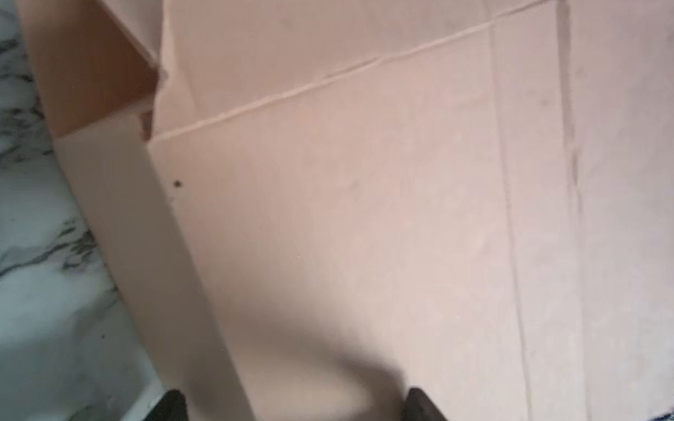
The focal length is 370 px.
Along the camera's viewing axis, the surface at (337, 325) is 8.4 cm out.
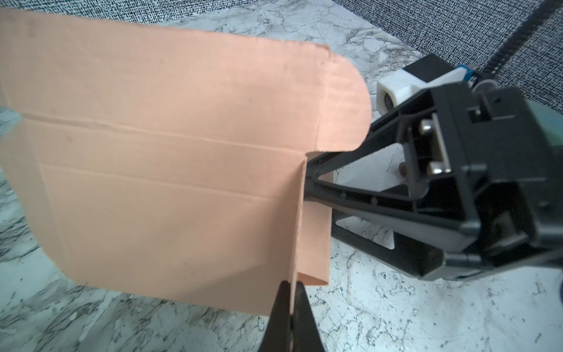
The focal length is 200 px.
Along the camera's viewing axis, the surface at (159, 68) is 7.5 cm out.
